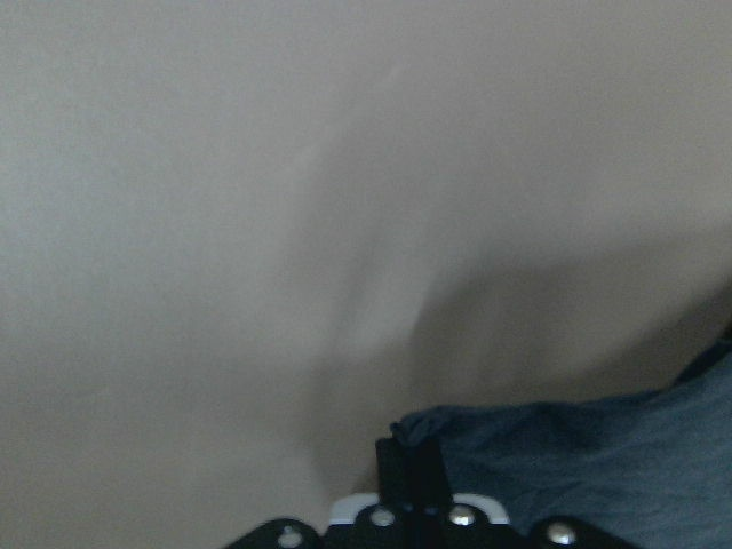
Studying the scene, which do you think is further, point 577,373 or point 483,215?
point 577,373

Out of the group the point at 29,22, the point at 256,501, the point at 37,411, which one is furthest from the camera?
the point at 256,501

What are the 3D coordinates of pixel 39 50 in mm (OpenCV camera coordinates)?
(-84, -58, 135)

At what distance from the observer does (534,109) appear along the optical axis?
16.4 cm

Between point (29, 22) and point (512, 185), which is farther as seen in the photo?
point (512, 185)

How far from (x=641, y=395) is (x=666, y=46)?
0.112 metres

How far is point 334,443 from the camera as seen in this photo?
178 millimetres

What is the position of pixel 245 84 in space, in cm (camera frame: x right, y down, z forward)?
(-3.4, -5.4, 14.7)

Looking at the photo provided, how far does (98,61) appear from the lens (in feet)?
0.456

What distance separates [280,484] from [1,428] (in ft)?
0.279

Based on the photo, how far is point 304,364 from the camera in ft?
0.552

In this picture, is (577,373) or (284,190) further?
(577,373)

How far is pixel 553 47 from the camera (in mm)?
161

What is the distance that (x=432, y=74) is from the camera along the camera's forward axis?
0.509 ft

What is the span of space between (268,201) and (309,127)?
0.024 meters

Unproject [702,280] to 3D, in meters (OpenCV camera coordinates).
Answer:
(0.119, 0.001, 0.188)

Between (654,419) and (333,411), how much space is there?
0.104m

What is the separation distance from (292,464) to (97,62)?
0.435 feet

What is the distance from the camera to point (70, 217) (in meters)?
0.146

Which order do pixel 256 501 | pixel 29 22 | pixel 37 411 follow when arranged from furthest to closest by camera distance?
pixel 256 501 > pixel 37 411 > pixel 29 22

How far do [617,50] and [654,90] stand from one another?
0.019 meters

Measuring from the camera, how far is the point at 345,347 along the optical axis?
0.170m

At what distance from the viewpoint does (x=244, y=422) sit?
17.0cm
